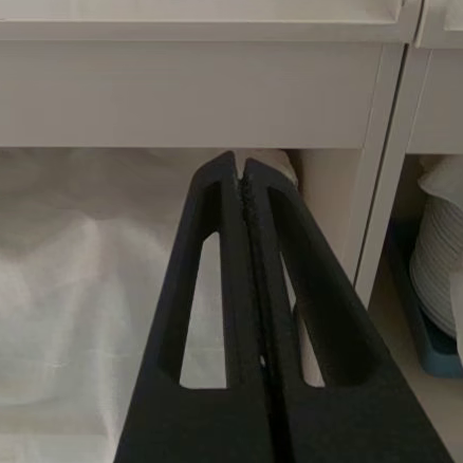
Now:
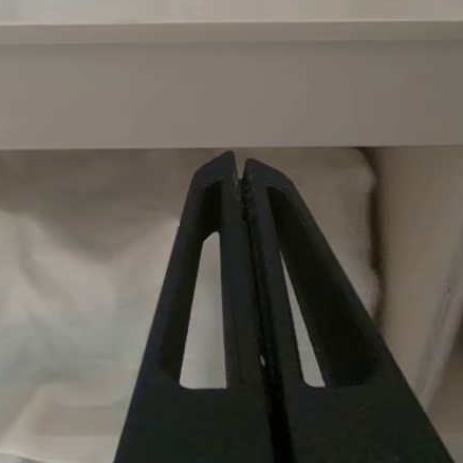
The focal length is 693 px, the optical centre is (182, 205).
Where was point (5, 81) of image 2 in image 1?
out of view
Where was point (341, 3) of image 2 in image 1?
[219, 4]
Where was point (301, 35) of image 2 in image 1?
[173, 35]
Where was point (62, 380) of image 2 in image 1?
out of view
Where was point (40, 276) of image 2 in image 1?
out of view
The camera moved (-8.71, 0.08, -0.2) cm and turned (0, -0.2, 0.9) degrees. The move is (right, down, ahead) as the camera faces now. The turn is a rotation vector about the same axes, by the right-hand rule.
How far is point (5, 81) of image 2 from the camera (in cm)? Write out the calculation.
In image 1: out of view, so can't triangulate
Estimated depth ≈ 49.1 cm
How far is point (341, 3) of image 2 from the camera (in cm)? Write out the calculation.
In image 1: (219, 4)
Lens distortion: small
Corrected for the turn = (219, 4) rotated by (0, 0.2, -0.9) degrees = (218, 3)
Disparity in x = 218 − 341 = -123 px
Pixels from centre = 218 − 182 = 36 px
Depth = (focal length × move right − pixels from centre × move ahead) / disparity = (693 × (-8.71) − 36 × (-0.2)) / (-123) = (-6036.03 − (-7.2)) / (-123) = -6028.83 / (-123) = 49.0 cm
